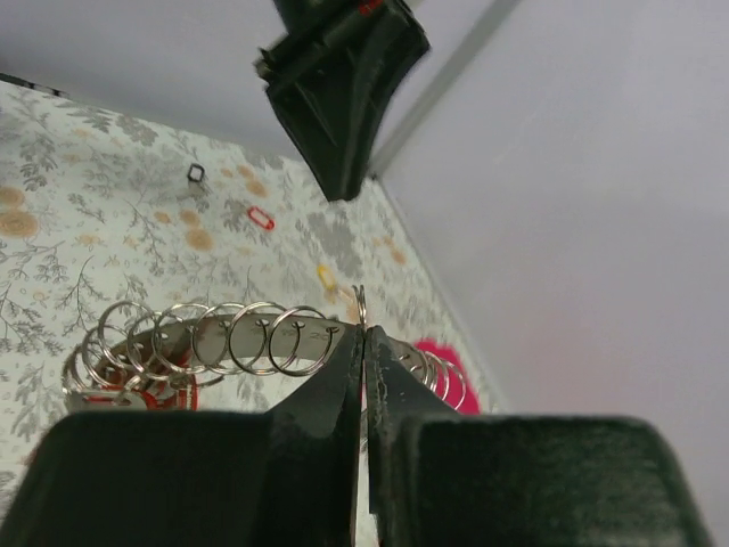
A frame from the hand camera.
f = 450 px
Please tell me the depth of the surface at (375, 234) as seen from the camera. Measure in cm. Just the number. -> 89.6
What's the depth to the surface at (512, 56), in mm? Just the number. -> 830
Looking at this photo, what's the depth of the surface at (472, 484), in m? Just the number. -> 0.031
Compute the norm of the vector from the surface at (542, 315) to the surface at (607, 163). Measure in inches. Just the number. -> 10.4
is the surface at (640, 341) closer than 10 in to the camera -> no
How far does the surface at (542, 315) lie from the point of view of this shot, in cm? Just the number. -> 76.0
